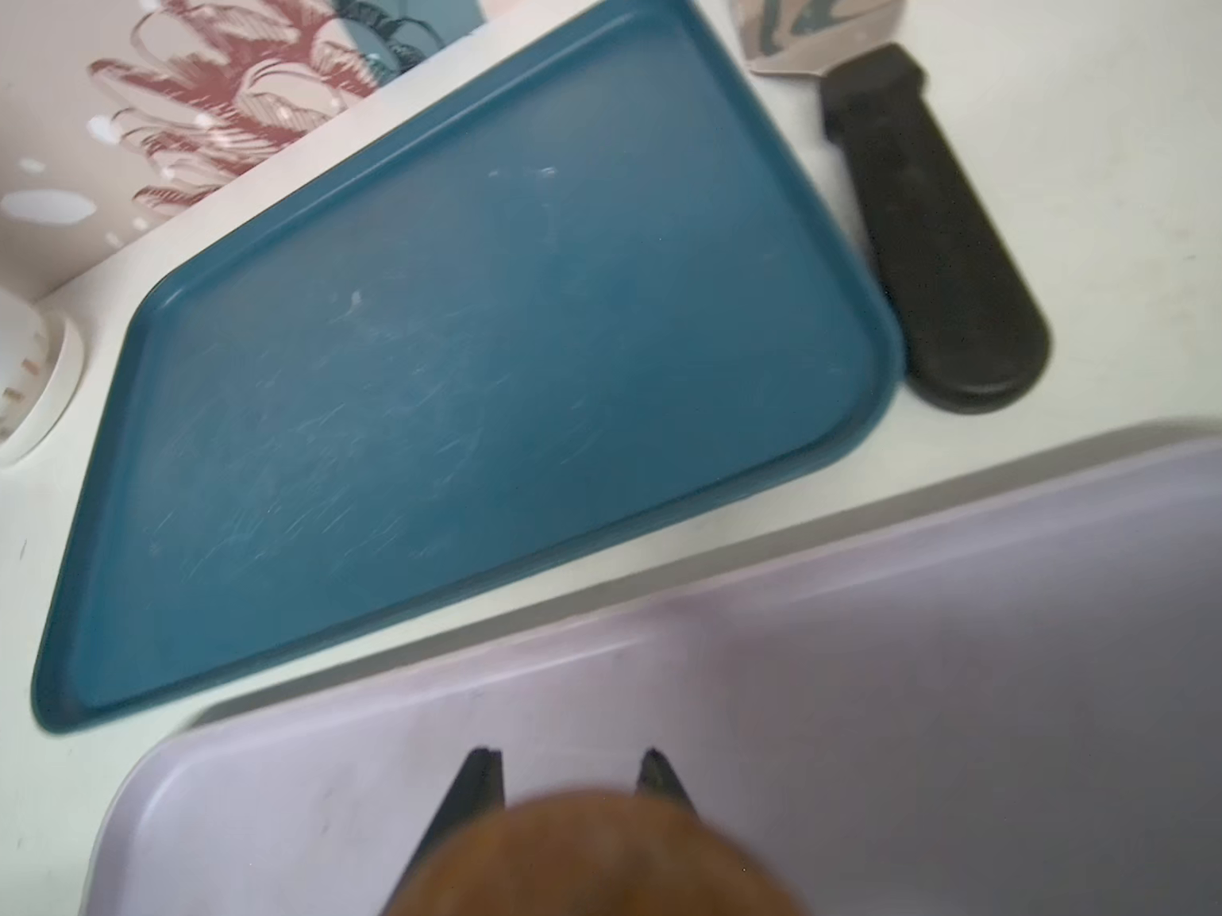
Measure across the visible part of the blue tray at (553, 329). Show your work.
True size ≈ 38.6 cm
Edges: (44, 638), (805, 178)
Apparent size = √((805 - 44)² + (638 - 178)²) = 889 px
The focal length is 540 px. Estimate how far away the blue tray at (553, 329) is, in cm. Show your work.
Distance = focal length × true size / apparent size = 540 × 38.6 / 889 = 23.4 cm
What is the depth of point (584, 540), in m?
0.178
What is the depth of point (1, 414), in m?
0.346
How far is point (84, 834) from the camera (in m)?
0.217
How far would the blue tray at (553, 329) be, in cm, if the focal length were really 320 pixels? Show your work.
Distance = focal length × true size / apparent size = 320 × 38.6 / 889 = 13.9 cm
